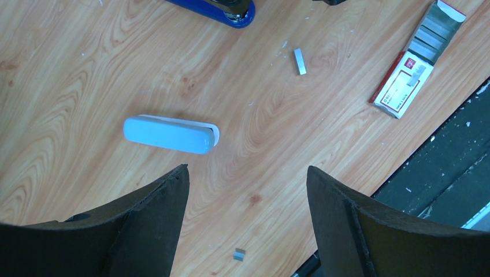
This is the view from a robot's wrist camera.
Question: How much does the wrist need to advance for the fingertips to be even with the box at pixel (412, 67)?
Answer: about 16.1 cm

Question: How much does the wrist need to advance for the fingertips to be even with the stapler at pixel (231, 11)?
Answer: about 17.4 cm

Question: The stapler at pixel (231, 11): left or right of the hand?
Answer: left

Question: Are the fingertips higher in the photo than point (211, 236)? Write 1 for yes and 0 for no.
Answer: 1

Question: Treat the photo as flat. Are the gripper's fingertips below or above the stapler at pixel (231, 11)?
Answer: below

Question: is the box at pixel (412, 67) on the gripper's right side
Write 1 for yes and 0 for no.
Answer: 1

